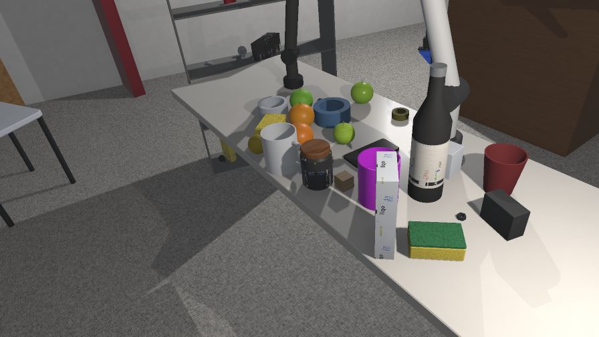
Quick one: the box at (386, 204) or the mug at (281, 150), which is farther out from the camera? The mug
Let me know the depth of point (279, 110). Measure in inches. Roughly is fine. About 49 in
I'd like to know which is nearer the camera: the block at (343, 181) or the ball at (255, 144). The block
